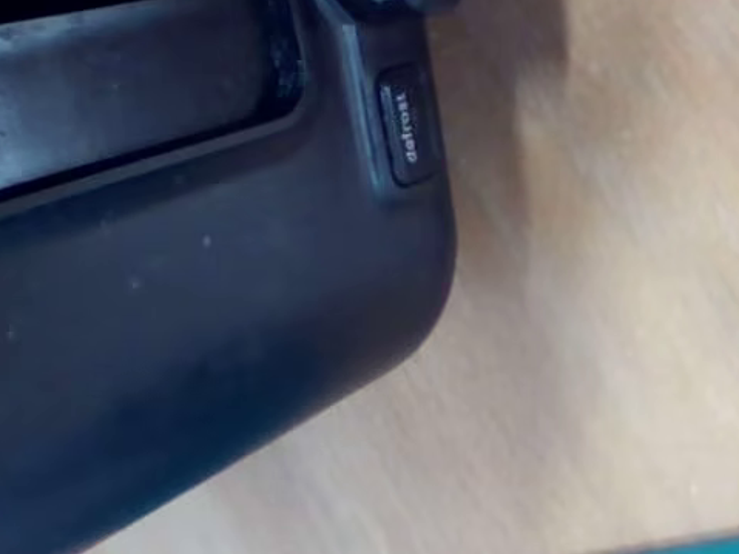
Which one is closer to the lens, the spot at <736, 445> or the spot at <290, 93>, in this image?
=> The spot at <290, 93>.
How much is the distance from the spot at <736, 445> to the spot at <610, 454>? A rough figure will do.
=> 4 cm.
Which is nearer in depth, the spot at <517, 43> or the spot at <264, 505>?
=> The spot at <517, 43>.
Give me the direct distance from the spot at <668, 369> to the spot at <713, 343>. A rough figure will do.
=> 2 cm.
